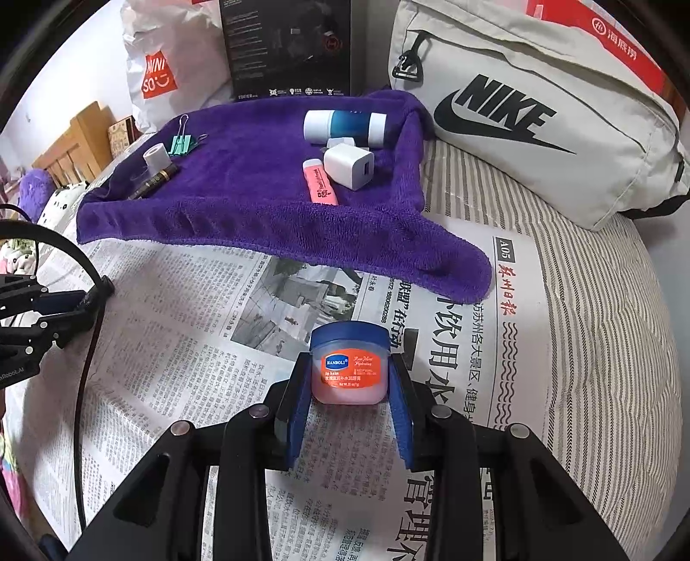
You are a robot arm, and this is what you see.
> Camera distance of the newspaper at (202, 328) in inches?
5.3 inches.
> Which is at less depth: the lip balm jar at (350, 353) or the white Nike bag at (540, 108)?
The lip balm jar.
> How wide must the gripper open to fit around the lip balm jar at (350, 353) in inches?
1.3 inches.
